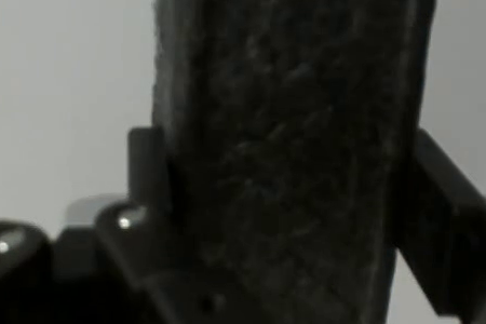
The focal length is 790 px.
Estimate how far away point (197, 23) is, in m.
0.149
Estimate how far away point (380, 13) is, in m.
0.149
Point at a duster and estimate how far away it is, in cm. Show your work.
Location: (295, 22)
Edges: (153, 117), (416, 124)
Size in pixels = √((416 − 153)² + (124 − 117)²) = 263 px
True size ≈ 5.2 cm
Depth = focal length × true size ÷ size in pixels = 790 × 5.2 ÷ 263 = 15.6 cm
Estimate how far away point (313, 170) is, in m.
0.154
